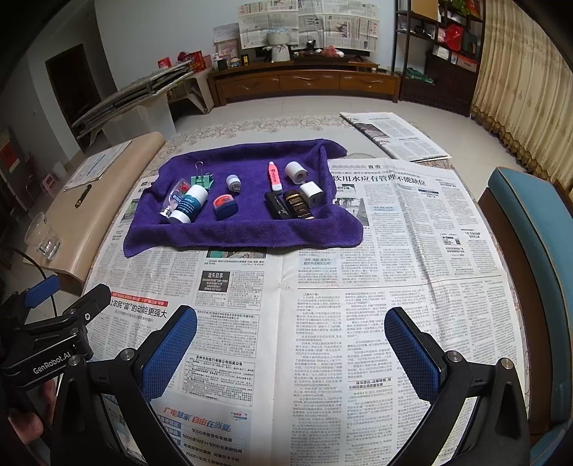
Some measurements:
Along the camera's viewing axis, the spot at (193, 187) is 333 mm out.
From the lens, the spot at (325, 148) is about 383 mm away.
The distance of the spot at (214, 194) from the spot at (327, 377) is about 332 mm.
The spot at (193, 187) and the spot at (375, 101) are 2050 mm apart.
From the viewpoint of this photo, the spot at (327, 377) is 201 mm away.
